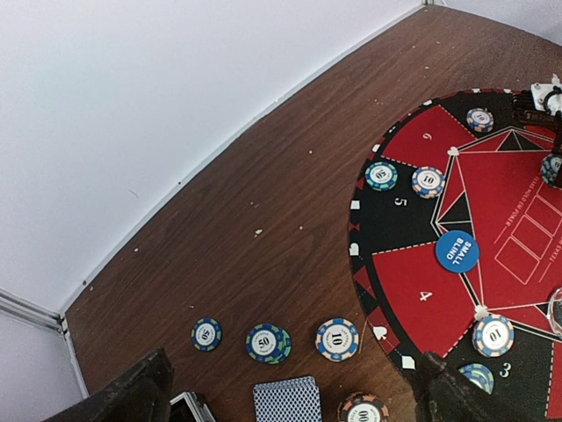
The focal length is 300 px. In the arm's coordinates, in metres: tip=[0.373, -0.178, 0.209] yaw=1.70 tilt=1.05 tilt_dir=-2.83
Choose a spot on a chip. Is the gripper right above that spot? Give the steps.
Chip: pixel (205, 331)
Going straight down, the gripper lands at: (354, 385)
Gap right in the image ≈ -0.166 m
Gap up in the image ≈ 0.061 m
Image right, in the arm's axes = (cos(yaw), sin(yaw)) = (cos(1.70), sin(1.70)) = (-0.129, 0.992)
Image up, in the arm's axes = (-sin(yaw), cos(yaw)) = (-0.992, -0.129)
Move = gap right × image right + gap up × image up = -0.166 × (-0.129, 0.992) + 0.061 × (-0.992, -0.129) = (-0.039, -0.173) m
Goal = tip + move = (0.373, -0.178) + (-0.039, -0.173) = (0.334, -0.351) m
Length of the move = √((-0.039)² + (-0.173)²) = 0.177 m
Lined up (within 0.02 m)? 0.177 ≥ 0.02, so no
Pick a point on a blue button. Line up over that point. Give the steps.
Blue button: pixel (457, 251)
Going straight down, the gripper lands at: (354, 385)
Gap right in the image ≈ 0.123 m
Gap up in the image ≈ 0.120 m
Image right, in the arm's axes = (cos(yaw), sin(yaw)) = (cos(1.70), sin(1.70)) = (-0.129, 0.992)
Image up, in the arm's axes = (-sin(yaw), cos(yaw)) = (-0.992, -0.129)
Move = gap right × image right + gap up × image up = 0.123 × (-0.129, 0.992) + 0.120 × (-0.992, -0.129) = (-0.135, 0.107) m
Goal = tip + move = (0.373, -0.178) + (-0.135, 0.107) = (0.238, -0.071) m
Length of the move = √((-0.135)² + 0.107²) = 0.172 m
Lined up already (within 0.02 m)? 0.172 ≥ 0.02, so no
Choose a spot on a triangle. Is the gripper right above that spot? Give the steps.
Triangle: pixel (459, 213)
Going straight down, the gripper lands at: (354, 385)
Gap right in the image ≈ 0.139 m
Gap up in the image ≈ 0.167 m
Image right, in the arm's axes = (cos(yaw), sin(yaw)) = (cos(1.70), sin(1.70)) = (-0.129, 0.992)
Image up, in the arm's axes = (-sin(yaw), cos(yaw)) = (-0.992, -0.129)
Move = gap right × image right + gap up × image up = 0.139 × (-0.129, 0.992) + 0.167 × (-0.992, -0.129) = (-0.184, 0.116) m
Goal = tip + move = (0.373, -0.178) + (-0.184, 0.116) = (0.189, -0.062) m
Length of the move = √((-0.184)² + 0.116²) = 0.218 m
Lined up (within 0.02 m)? 0.218 ≥ 0.02, so no
